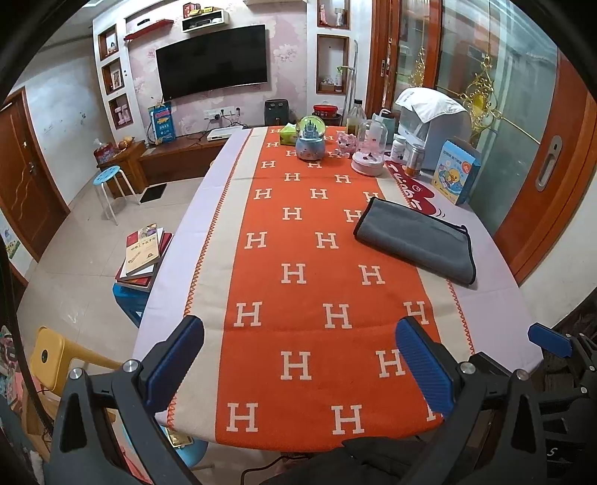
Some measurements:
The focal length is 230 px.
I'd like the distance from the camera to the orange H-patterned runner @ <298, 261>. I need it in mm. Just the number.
454

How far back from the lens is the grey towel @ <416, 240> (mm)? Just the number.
473

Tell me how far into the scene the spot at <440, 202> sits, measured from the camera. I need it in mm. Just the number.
606

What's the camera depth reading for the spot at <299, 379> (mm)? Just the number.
304

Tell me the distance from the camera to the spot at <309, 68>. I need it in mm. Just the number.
1597

